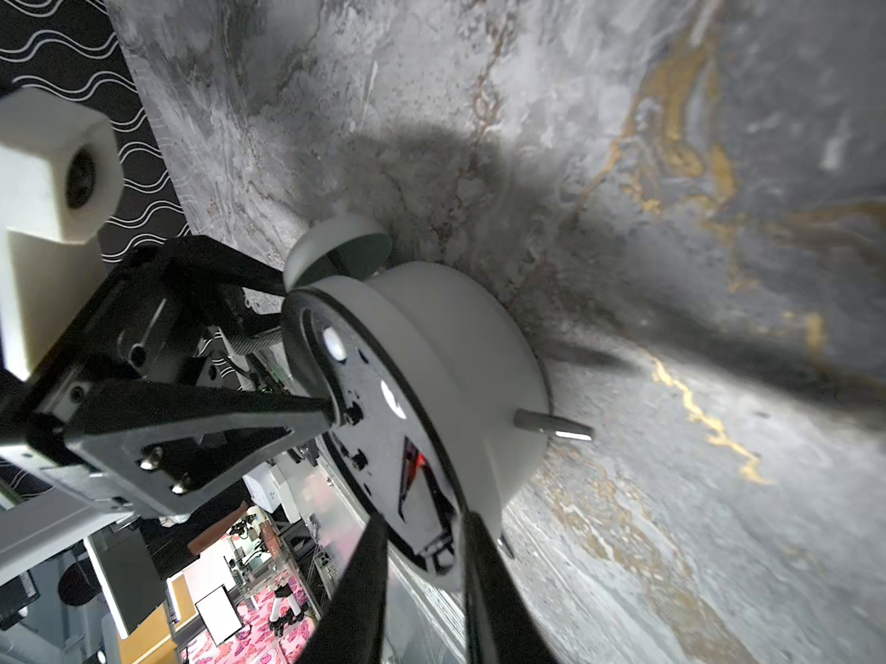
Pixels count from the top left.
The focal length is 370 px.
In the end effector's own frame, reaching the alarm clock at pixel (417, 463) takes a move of 0.004 m left, 0.001 m up and 0.022 m forward.
